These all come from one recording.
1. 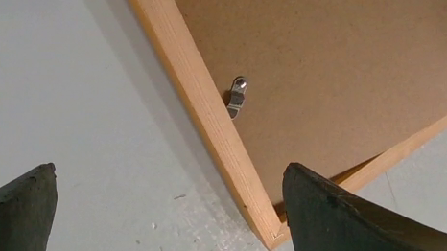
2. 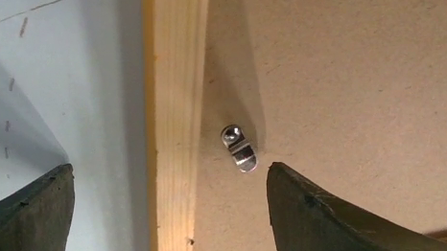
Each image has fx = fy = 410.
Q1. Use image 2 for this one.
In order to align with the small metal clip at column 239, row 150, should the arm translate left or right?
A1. right

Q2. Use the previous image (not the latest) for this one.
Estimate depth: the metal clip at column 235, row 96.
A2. 21.8 cm

